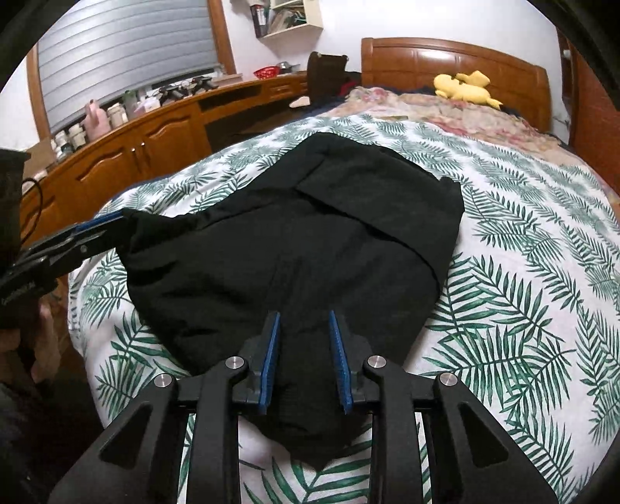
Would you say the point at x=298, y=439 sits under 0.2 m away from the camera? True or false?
true
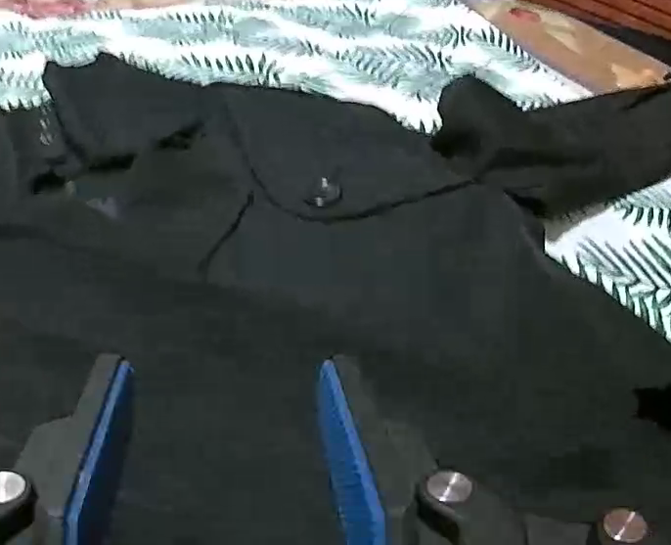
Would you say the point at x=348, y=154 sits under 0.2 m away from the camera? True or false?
false
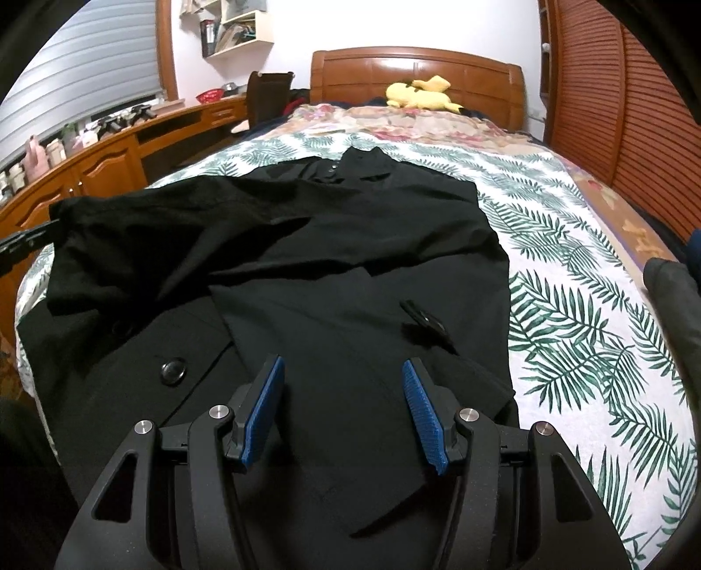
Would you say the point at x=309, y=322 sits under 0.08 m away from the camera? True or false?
false
